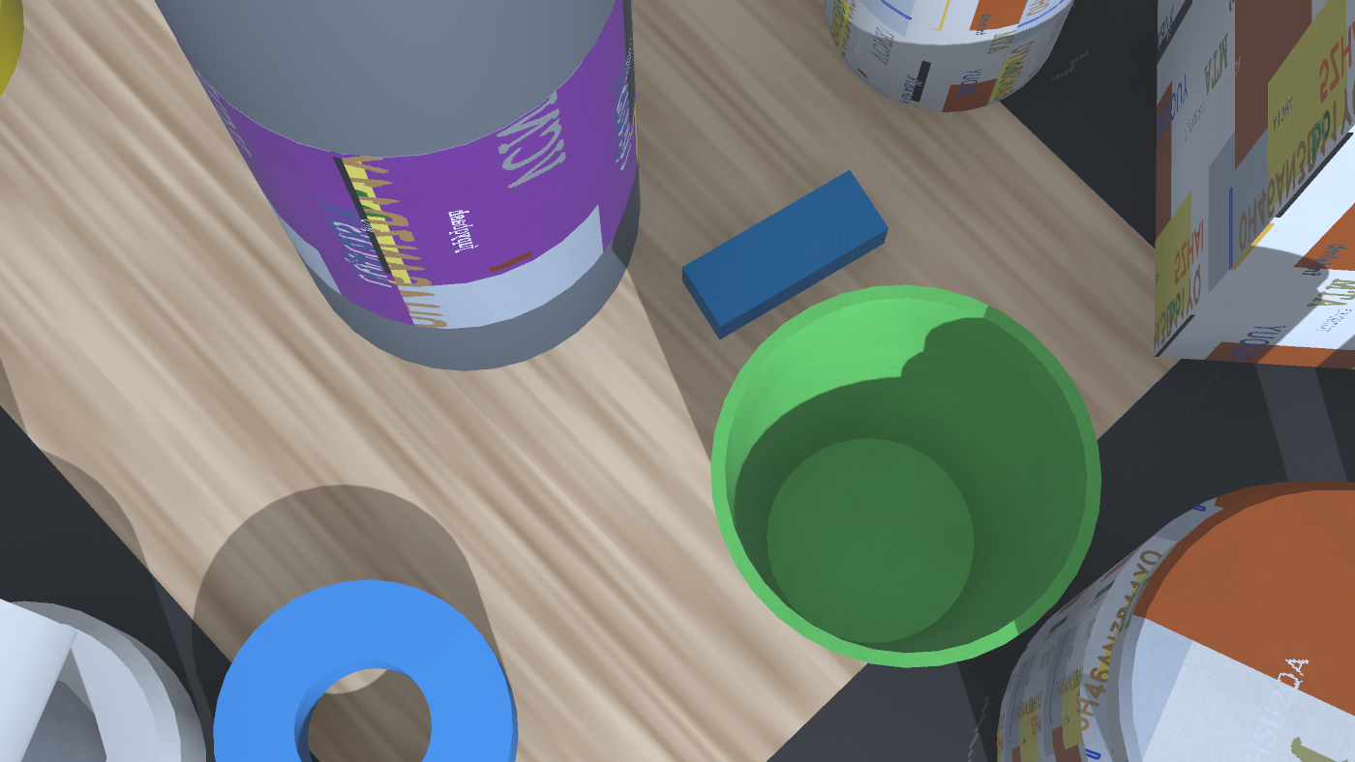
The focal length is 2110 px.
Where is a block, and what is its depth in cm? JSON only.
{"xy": [784, 254], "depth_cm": 52.6}
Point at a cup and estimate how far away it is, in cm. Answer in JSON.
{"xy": [906, 476], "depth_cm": 52.1}
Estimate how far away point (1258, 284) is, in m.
0.47
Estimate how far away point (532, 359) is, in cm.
53.2
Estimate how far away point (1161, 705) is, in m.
0.38
